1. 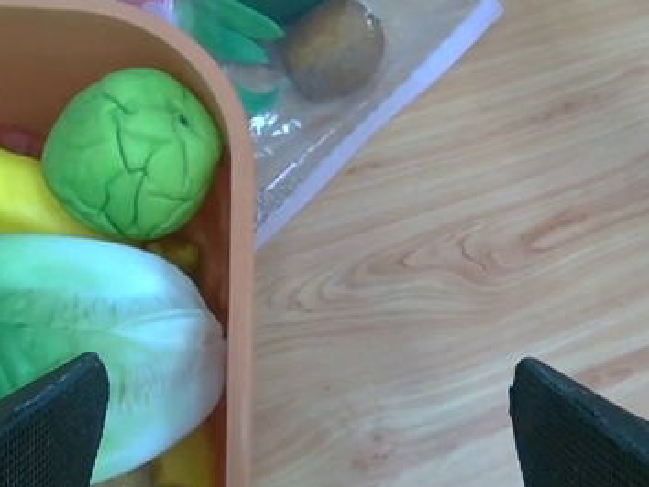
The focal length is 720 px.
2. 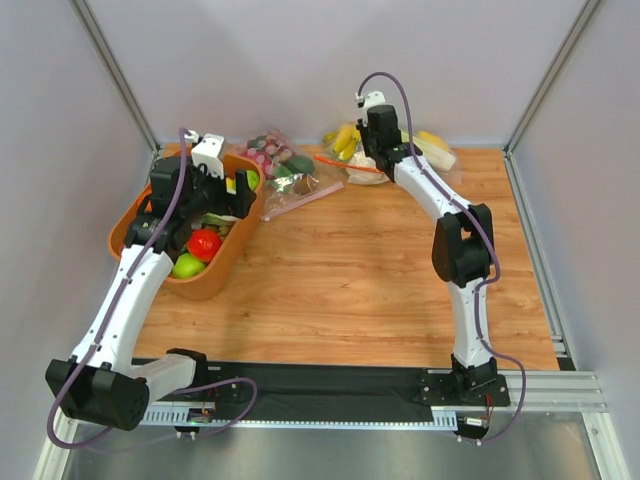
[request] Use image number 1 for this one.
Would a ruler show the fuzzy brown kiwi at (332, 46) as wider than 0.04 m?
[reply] yes
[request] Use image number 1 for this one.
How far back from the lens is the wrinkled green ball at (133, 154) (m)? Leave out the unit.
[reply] 0.269
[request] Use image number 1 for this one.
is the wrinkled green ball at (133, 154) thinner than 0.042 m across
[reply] no
